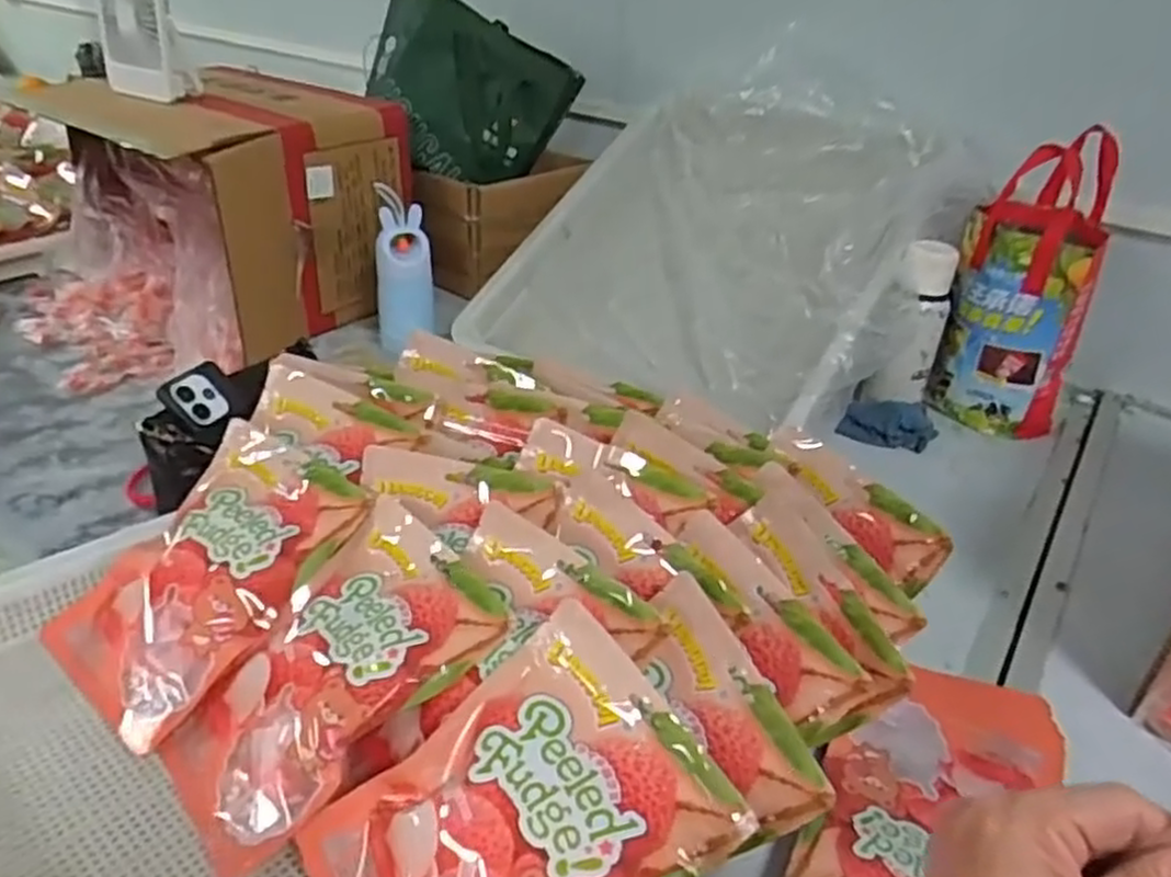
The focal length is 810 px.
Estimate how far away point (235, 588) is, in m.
0.572
